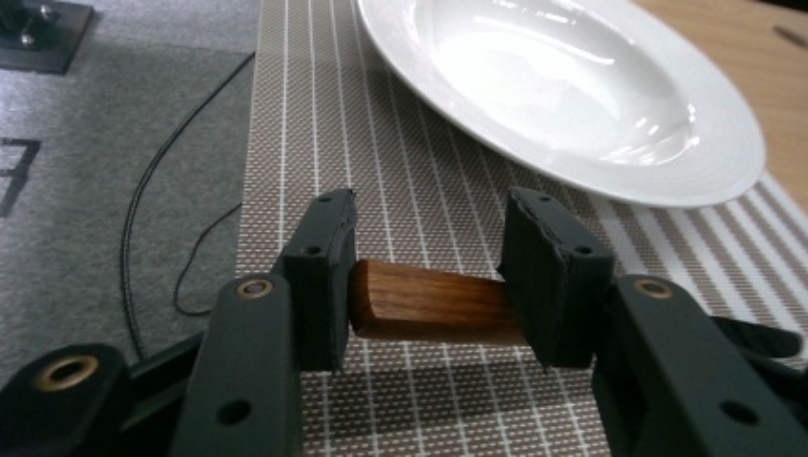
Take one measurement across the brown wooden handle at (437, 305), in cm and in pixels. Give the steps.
True size: about 1.6 cm
Opposite edges: (435, 338), (440, 272)
Size in pixels = sqrt((440 - 435)^2 + (338 - 272)^2) = 66 px
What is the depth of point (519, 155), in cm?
14.3
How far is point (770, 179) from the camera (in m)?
0.25
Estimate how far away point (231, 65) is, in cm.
119.4
